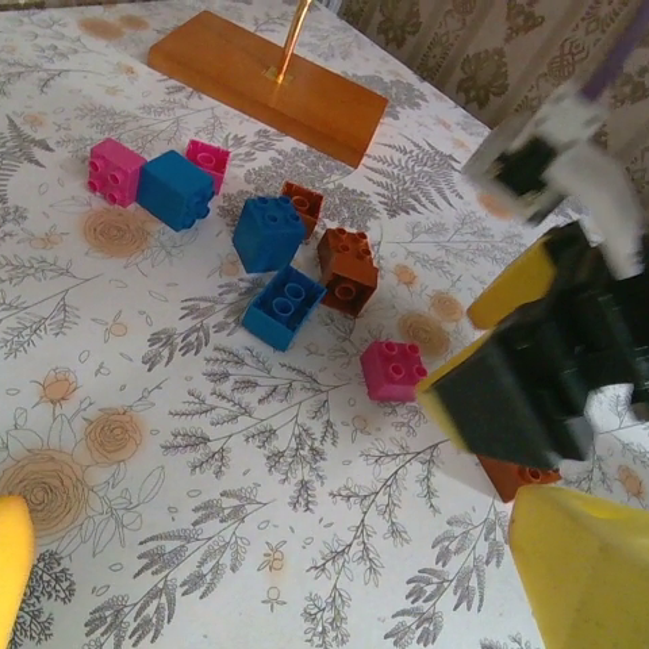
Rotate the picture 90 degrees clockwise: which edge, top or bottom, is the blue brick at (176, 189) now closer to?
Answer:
top
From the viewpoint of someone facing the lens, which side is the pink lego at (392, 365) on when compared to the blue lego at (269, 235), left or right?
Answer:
left
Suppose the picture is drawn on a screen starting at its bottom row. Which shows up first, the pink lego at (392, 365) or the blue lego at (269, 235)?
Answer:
the pink lego
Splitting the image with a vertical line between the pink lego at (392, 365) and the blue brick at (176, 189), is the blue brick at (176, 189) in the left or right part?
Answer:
left
